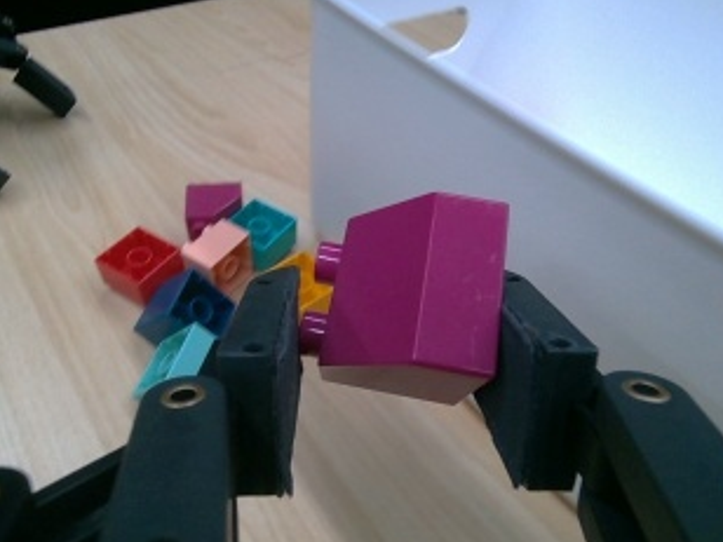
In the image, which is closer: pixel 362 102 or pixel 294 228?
pixel 362 102

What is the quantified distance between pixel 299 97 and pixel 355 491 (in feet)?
1.07

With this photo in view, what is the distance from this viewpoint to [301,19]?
53.7 cm

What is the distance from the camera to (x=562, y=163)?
14.1 centimetres

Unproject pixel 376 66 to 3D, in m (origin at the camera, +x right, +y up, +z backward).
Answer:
(0.005, 0.075, -0.187)

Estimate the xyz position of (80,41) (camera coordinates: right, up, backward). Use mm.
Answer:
(-262, 215, -462)

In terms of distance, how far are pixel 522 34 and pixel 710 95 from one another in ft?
0.36

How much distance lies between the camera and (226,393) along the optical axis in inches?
2.74

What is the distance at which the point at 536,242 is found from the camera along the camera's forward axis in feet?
0.53

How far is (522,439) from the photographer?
76 mm

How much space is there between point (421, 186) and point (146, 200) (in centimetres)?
20.6

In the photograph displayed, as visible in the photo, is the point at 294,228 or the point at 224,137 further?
the point at 224,137

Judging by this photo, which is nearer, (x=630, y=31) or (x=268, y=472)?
(x=268, y=472)

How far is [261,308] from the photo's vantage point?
8.6 cm

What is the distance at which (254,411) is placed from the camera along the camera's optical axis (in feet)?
0.24

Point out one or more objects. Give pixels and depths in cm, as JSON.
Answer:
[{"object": "magenta brick", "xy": [419, 296], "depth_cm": 8.5}, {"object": "white bin", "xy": [597, 224], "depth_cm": 14.1}]

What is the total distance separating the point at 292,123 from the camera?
402mm
